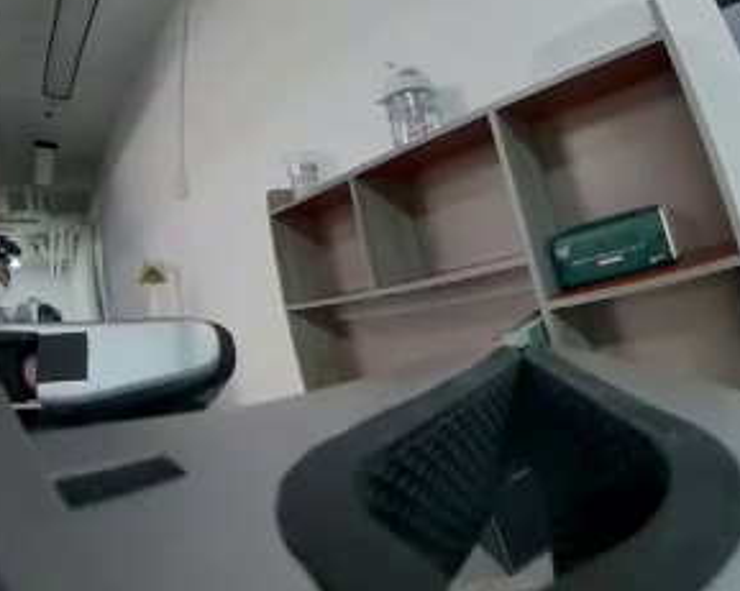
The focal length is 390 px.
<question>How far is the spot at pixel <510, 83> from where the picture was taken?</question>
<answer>53.8cm</answer>
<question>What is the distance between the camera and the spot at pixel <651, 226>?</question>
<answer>37.2cm</answer>
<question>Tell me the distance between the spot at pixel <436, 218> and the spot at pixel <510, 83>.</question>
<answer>28.7cm</answer>
